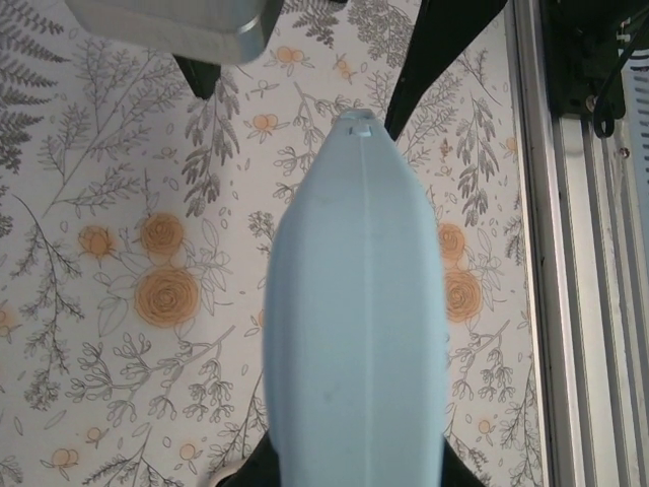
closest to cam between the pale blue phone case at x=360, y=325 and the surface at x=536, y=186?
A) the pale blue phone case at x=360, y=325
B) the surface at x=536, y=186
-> A) the pale blue phone case at x=360, y=325
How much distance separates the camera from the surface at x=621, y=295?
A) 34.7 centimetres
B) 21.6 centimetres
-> A) 34.7 centimetres
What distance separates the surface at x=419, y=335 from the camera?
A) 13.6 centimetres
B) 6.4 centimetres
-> B) 6.4 centimetres
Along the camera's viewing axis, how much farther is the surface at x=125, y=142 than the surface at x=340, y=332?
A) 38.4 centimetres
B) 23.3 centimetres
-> B) 23.3 centimetres
